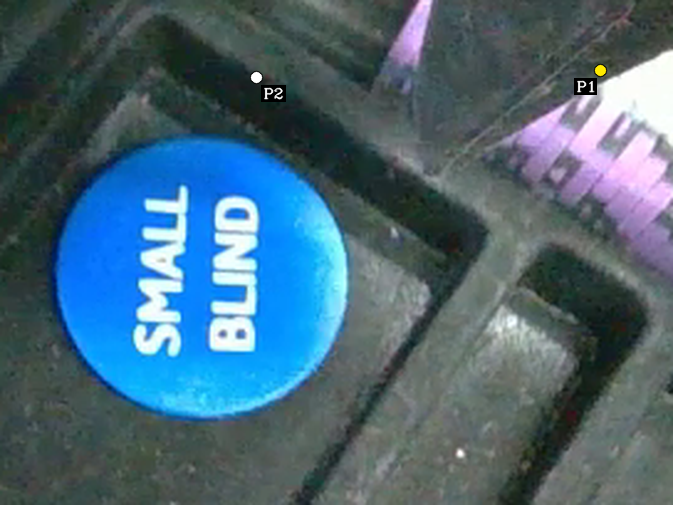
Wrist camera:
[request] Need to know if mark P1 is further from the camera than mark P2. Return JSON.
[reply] {"result": false}
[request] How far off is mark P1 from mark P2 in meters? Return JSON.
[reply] {"result_m": 0.080}
